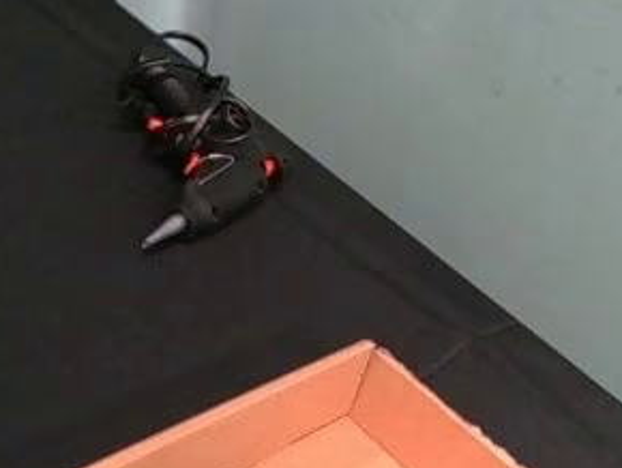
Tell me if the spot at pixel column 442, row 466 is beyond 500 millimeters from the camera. no
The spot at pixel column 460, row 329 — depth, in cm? 43.5 centimeters
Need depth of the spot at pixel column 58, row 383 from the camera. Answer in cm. 33.3 centimeters
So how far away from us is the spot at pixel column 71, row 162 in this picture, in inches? 18.5 inches
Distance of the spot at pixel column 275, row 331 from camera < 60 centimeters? yes
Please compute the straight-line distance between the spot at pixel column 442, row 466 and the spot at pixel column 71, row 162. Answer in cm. 26.7 centimeters
